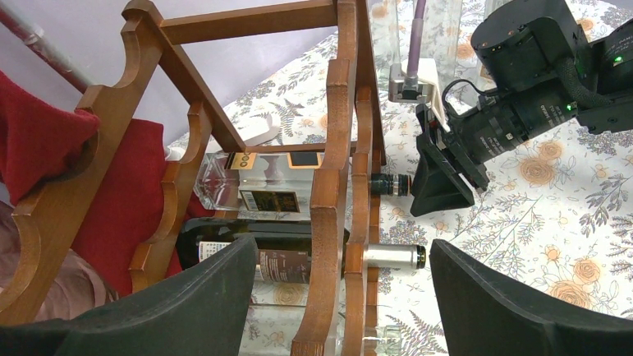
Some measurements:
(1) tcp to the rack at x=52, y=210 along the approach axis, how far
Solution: 7.0 cm
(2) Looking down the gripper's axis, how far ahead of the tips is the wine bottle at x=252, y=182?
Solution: 22.6 cm
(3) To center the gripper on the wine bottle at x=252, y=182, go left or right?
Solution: left
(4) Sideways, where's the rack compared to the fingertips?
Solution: left 20.6 cm
